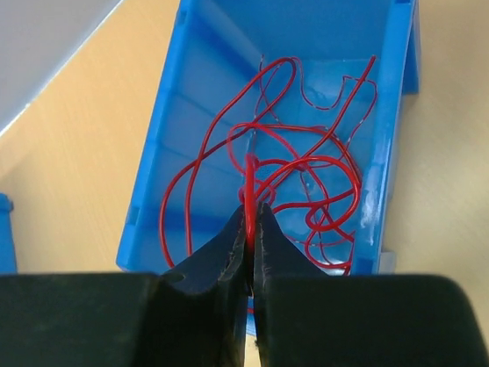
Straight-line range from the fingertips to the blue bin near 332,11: 0.16 metres.
